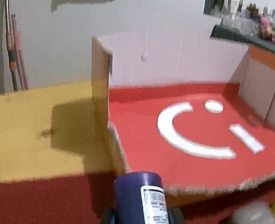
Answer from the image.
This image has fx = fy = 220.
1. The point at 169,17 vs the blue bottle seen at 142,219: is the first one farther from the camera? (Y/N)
Y
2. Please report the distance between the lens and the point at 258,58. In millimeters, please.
336 mm
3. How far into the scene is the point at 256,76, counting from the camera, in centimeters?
34.7 cm
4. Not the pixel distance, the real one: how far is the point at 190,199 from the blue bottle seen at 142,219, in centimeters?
8.4 cm
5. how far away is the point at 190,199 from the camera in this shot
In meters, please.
0.162 m
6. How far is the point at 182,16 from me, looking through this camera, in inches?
48.1 in
